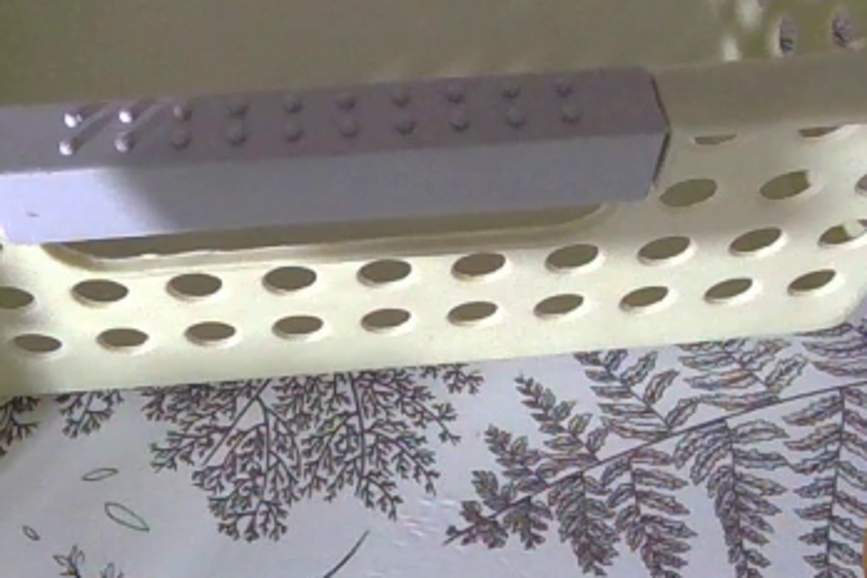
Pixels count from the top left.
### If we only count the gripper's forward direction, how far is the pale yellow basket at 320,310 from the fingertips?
I'd say 0.064 m.

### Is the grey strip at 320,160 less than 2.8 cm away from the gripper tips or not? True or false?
False.

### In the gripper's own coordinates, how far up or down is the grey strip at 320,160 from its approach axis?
Move 0.025 m up.

